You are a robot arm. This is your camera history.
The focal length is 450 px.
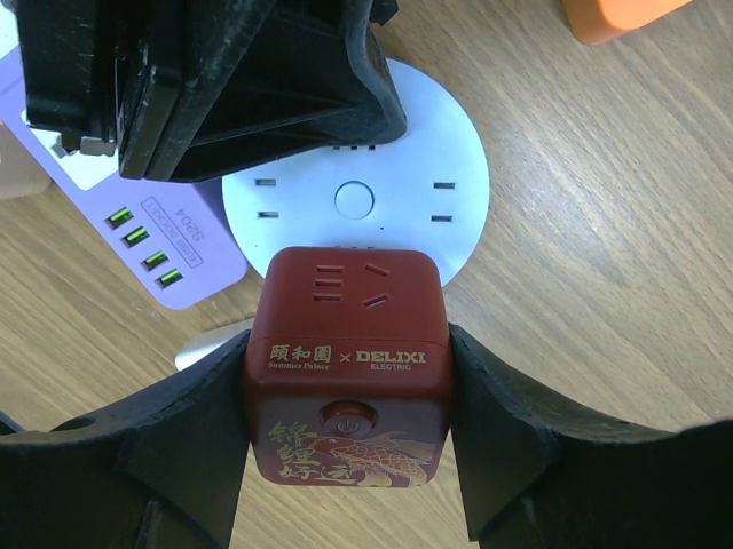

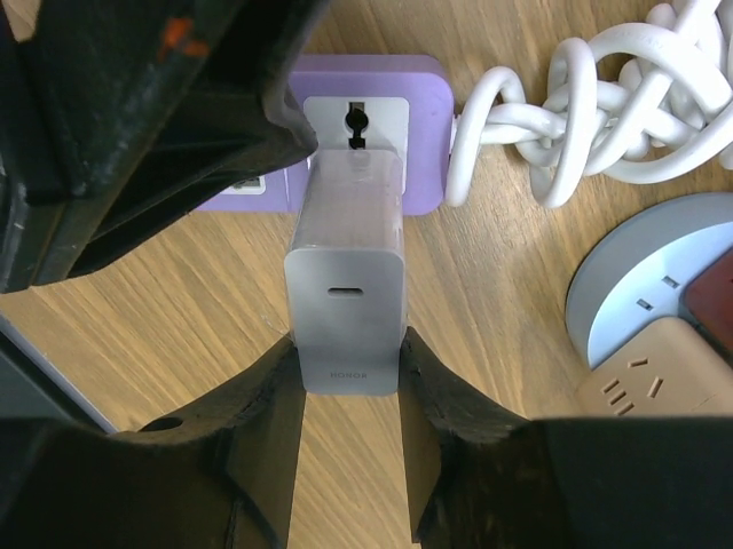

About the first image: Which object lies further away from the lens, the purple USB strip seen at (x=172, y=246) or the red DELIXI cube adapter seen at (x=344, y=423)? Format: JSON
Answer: {"value": "purple USB strip"}
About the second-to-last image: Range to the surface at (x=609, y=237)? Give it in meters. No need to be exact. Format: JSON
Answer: {"value_m": 0.19}
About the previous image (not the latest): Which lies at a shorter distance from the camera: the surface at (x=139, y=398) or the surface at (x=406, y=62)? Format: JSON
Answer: {"value": "surface at (x=139, y=398)"}
